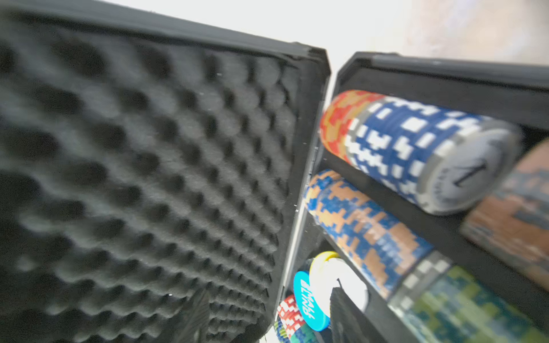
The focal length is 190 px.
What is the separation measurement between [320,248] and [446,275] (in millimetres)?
95

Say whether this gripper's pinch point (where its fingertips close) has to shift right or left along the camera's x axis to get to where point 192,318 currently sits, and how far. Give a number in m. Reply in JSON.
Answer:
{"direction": "left", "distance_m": 0.031}

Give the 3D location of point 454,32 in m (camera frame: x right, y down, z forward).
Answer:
(0.104, -0.077, 0.110)

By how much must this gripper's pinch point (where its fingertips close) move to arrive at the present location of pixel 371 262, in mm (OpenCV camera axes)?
(50, -10, 2)

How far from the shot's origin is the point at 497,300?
67mm

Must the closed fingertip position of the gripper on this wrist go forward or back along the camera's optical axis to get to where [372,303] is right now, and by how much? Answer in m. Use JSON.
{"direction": "forward", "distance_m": 0.025}

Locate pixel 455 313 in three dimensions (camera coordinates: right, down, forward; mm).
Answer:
(68, 47, 71)

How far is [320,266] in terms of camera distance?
0.505ft

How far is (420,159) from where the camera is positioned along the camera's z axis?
0.253ft

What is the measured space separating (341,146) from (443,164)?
1.93 inches

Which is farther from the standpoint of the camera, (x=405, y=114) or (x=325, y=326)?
(x=325, y=326)

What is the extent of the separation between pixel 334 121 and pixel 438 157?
0.057m

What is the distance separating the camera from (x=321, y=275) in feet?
0.511

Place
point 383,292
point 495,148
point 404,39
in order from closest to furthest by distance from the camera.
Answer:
1. point 495,148
2. point 383,292
3. point 404,39

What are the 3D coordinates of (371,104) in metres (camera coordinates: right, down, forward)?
(0.053, -0.036, 0.102)

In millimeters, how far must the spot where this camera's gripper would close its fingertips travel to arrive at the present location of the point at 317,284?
83

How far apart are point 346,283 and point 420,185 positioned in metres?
0.089

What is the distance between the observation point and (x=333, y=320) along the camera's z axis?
8.7cm

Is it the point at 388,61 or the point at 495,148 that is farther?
the point at 388,61

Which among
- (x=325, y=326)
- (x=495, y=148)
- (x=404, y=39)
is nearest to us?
(x=495, y=148)

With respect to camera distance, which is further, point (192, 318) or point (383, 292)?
point (383, 292)

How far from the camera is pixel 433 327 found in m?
0.076

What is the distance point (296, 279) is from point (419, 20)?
21.6 cm

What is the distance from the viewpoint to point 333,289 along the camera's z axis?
8.9 cm

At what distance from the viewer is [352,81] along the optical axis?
12.2cm

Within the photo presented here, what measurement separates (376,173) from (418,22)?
10.4 centimetres

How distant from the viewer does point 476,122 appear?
0.070 metres
